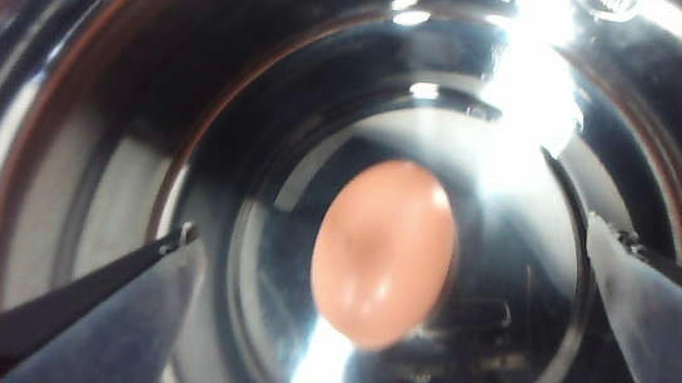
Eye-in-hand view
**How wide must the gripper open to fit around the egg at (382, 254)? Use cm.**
4.3 cm.

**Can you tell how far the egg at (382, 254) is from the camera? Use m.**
0.172 m.

